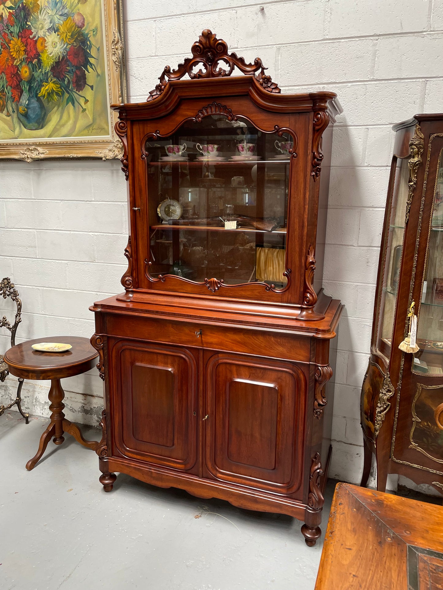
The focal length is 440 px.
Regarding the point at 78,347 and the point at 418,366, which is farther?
the point at 78,347

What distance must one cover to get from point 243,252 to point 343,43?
3.58ft

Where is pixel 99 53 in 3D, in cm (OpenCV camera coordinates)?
(-67, -133, 242)

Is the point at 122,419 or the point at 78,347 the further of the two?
the point at 78,347

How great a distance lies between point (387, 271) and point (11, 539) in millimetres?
2102

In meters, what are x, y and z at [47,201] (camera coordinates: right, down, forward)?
(-1.11, -0.60, 2.80)

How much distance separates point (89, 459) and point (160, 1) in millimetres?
2584

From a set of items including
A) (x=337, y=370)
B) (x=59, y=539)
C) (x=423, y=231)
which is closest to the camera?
(x=423, y=231)

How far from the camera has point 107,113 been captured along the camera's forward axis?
8.17 ft

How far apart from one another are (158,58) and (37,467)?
2.40 m

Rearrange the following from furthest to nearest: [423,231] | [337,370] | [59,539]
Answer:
1. [337,370]
2. [59,539]
3. [423,231]

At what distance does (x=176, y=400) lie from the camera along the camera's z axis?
81.7 inches

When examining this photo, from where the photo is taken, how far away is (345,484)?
4.03ft

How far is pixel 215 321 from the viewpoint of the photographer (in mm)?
1896

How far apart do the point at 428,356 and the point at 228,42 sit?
179 centimetres

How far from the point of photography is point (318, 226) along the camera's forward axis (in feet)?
6.37

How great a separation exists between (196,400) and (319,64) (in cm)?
170

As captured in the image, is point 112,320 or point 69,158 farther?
point 69,158

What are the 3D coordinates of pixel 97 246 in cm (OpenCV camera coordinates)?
(-77, -30, 272)

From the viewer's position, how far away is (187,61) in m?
1.81

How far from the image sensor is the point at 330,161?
2.16 meters

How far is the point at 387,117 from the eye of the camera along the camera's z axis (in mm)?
2051

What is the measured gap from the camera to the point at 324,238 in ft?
7.25
